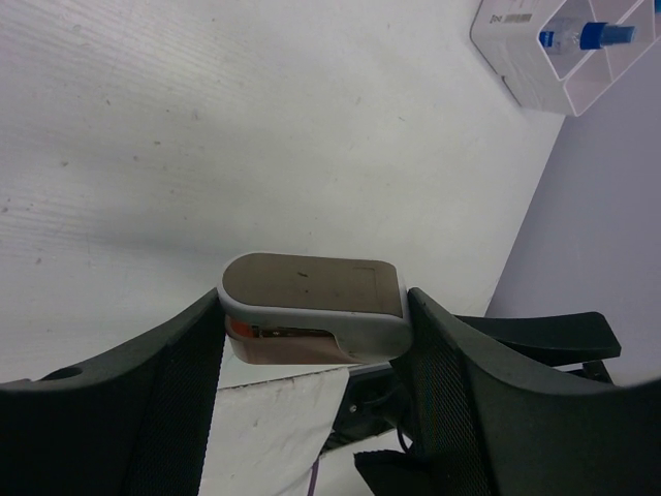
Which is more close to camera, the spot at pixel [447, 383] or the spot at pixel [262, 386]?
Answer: the spot at pixel [447, 383]
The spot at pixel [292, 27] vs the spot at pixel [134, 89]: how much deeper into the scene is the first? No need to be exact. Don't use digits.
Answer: five centimetres
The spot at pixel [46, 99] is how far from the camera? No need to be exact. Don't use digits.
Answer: twenty centimetres
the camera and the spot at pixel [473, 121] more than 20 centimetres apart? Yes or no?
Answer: yes
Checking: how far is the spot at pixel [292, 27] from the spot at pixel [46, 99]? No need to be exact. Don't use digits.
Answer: sixteen centimetres
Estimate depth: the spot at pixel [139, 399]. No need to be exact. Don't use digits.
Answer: eight centimetres
